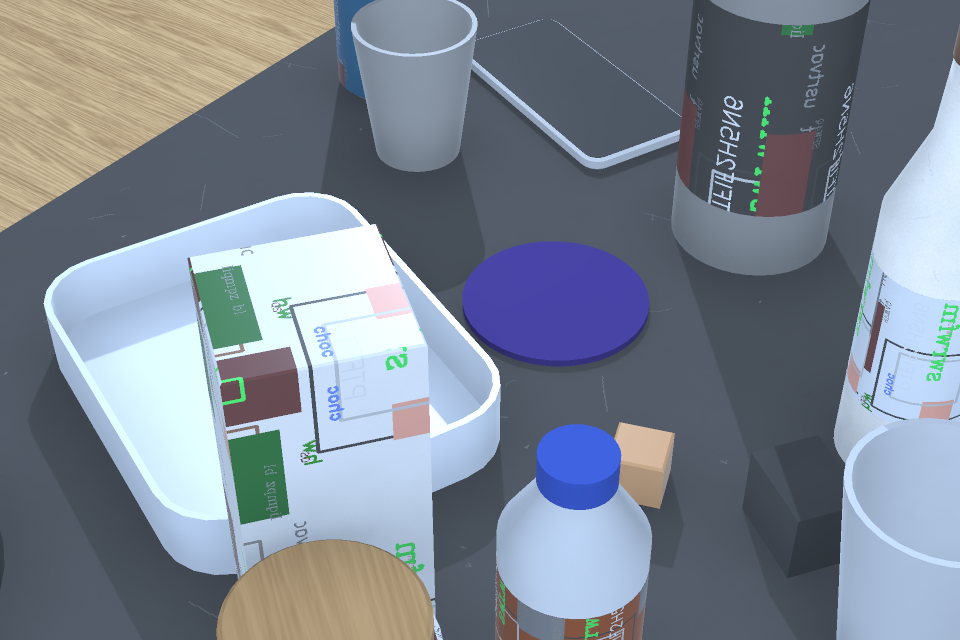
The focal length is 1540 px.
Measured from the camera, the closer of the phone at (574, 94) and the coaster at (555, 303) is the coaster.
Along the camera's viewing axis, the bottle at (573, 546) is 54.7 centimeters out.
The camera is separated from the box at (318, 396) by 51.7 centimeters.
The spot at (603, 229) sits 87.5 centimeters from the camera.
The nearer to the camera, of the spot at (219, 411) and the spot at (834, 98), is the spot at (219, 411).
